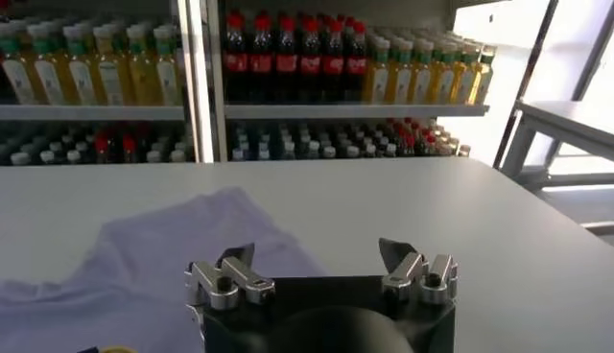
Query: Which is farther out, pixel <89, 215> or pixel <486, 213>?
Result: pixel <486, 213>
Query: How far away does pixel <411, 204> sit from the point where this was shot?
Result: 38.3 centimeters
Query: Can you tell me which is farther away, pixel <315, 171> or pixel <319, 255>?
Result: pixel <315, 171>
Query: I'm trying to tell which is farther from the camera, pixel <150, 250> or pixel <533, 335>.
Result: pixel <150, 250>
